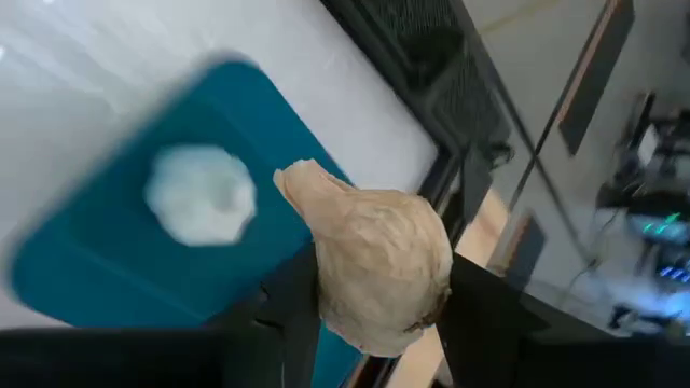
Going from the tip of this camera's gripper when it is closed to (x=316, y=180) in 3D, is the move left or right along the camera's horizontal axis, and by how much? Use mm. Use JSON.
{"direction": "left", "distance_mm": 19}

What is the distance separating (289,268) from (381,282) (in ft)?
0.07

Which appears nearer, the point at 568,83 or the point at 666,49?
the point at 568,83

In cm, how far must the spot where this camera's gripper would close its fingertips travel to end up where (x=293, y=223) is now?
15.4

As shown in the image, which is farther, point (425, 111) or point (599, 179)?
point (599, 179)

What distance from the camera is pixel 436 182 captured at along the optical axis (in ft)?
1.07

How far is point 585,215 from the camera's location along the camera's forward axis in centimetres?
278.8

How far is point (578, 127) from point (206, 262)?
2819 millimetres

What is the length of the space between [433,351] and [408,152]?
0.23 meters

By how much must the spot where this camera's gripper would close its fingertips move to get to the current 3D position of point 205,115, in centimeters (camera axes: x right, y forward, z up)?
(-9.3, 9.6, 6.5)

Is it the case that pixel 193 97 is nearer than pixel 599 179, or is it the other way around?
pixel 193 97

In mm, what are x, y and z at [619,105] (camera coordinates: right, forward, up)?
(2206, 2782, 729)

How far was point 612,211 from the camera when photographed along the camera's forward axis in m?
3.04

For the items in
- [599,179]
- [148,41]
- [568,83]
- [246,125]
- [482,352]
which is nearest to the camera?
[482,352]

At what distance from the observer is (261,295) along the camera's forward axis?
7.0cm

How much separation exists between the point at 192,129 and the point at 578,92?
8.989 feet

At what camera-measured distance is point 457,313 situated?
83 millimetres

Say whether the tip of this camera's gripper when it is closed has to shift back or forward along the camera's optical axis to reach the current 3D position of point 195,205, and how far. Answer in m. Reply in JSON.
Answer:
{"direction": "forward", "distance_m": 0.062}

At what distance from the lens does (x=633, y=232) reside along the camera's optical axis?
11.236ft

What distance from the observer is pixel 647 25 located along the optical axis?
284.2 cm

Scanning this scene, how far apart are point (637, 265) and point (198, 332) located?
15.860ft

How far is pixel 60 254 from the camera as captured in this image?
175mm

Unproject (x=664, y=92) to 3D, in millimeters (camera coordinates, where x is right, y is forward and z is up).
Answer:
(3158, 3422, 1024)

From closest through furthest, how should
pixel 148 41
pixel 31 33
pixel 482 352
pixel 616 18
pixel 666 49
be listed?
pixel 482 352, pixel 31 33, pixel 148 41, pixel 616 18, pixel 666 49

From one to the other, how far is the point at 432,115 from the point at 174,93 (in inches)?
8.01

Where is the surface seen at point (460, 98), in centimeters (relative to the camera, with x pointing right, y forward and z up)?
(10.5, 31.8, 8.9)

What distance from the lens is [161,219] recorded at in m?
0.18
